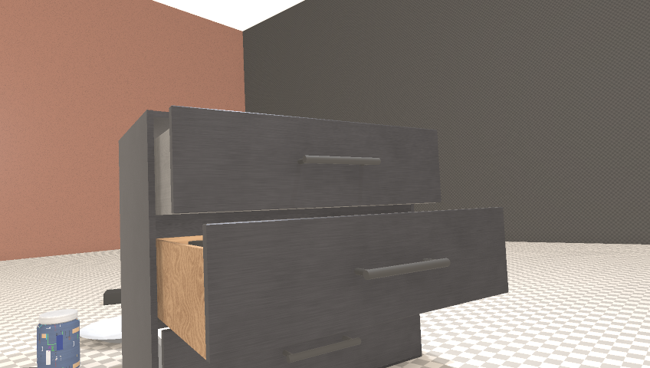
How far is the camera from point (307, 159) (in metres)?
0.59

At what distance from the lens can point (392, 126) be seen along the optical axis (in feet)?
2.39

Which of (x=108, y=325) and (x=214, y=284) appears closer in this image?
(x=214, y=284)

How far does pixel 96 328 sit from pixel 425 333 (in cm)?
83.5

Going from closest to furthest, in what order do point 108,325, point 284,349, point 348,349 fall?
point 284,349 → point 348,349 → point 108,325

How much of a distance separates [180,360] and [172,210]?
8.50 inches

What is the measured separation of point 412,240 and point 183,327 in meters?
0.30

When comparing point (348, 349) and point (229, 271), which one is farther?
point (348, 349)

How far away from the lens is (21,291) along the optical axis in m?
1.82

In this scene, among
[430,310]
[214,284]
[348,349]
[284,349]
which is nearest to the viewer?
[214,284]

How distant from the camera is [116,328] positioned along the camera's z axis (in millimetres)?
1135

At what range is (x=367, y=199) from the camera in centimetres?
68.9

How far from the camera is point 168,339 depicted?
22.70 inches

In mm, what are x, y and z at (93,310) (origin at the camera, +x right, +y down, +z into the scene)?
(-760, 413, 1396)

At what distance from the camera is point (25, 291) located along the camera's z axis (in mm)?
1816

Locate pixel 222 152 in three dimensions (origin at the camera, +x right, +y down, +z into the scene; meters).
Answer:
(-0.135, -0.041, 0.562)

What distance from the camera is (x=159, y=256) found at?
0.60 meters

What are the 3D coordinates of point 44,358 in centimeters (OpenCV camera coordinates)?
(-53.4, 33.1, 80.9)

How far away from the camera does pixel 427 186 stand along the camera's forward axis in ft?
2.51

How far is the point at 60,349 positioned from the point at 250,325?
0.60 m

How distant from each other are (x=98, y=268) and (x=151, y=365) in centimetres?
225.1

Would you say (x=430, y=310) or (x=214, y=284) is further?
(x=430, y=310)

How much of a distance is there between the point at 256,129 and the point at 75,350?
62.0 cm
